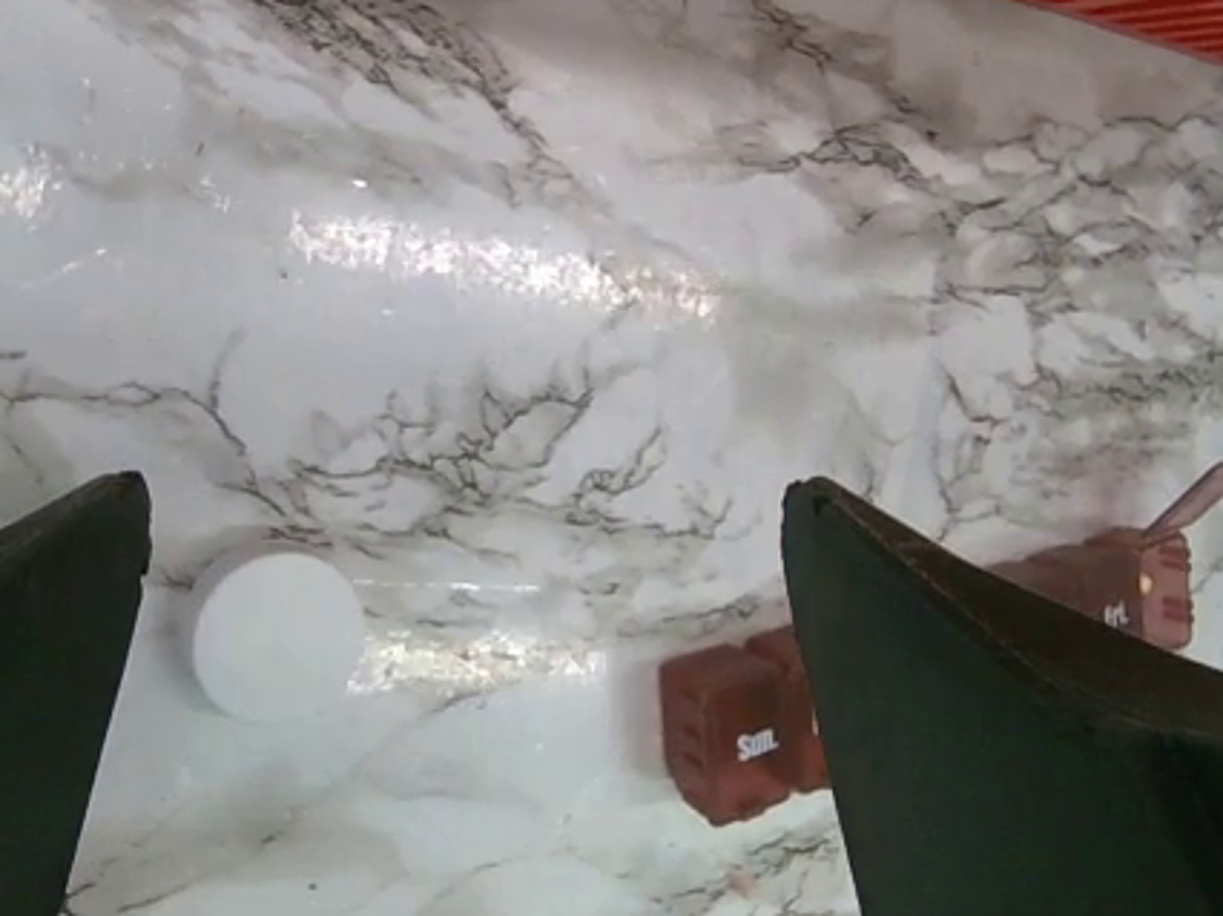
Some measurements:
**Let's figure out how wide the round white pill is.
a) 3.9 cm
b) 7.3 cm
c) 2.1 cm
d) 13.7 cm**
a

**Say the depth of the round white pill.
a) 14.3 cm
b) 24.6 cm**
b

